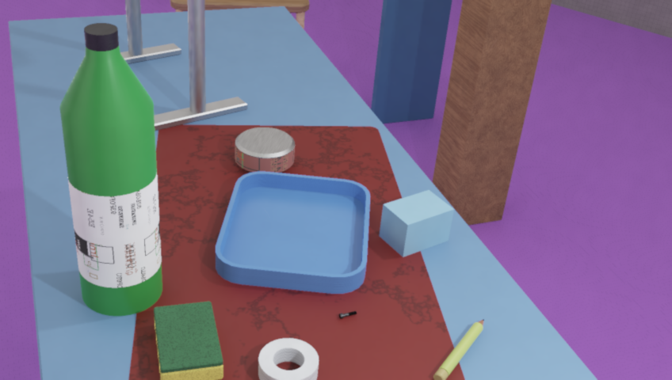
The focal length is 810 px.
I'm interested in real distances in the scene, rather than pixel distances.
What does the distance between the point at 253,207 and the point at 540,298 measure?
129.7 centimetres

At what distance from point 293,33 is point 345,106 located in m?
0.316

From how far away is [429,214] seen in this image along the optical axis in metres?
1.005

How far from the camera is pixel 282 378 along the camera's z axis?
0.796 meters

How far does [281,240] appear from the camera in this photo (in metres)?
1.012

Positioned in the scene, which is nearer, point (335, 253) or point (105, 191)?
point (105, 191)

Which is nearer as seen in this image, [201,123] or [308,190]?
[308,190]

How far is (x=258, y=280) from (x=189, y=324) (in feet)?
0.390

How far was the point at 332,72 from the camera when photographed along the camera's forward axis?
145.3cm

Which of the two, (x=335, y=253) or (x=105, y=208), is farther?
(x=335, y=253)

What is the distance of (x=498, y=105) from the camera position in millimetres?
2209

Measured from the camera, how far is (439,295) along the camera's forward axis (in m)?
0.951

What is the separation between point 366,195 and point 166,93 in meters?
0.441

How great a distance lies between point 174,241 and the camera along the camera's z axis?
99.8 centimetres

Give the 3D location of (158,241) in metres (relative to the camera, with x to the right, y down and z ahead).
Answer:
(-0.191, 0.055, 0.872)

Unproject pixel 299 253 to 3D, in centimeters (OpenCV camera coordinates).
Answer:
(-4.4, 7.8, 99.2)

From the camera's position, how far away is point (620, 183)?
2.699 metres
